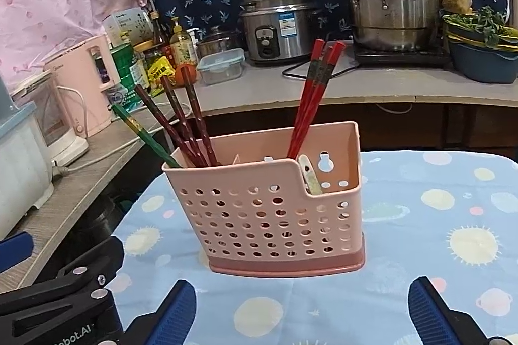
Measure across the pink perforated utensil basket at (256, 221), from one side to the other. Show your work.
Physical span: about 16.1 cm
Edge pixels: (258, 131), (273, 277)
Apparent span = sqrt((273 - 258)^2 + (277 - 131)^2) = 147 px
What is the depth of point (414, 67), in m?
0.795
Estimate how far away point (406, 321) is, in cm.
27.3
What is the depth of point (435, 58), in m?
0.756
